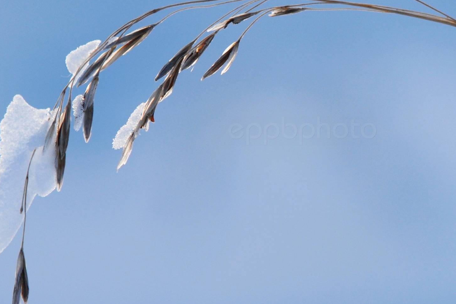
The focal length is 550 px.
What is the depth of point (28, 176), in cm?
7.0
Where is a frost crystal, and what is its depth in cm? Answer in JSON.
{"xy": [14, 169], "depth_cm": 7.2}
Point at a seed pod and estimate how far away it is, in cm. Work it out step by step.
Position in the image: (62, 144)
Endpoints: (57, 190), (67, 99)
Span in the image = √((67 − 57)² + (190 − 99)²) = 92 px
Physical span ≈ 1.2 cm
Depth = focal length × physical span / span in the image = 550 × 1.2 / 92 = 7.2 cm
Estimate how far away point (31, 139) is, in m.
0.073
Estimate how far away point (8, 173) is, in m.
0.071
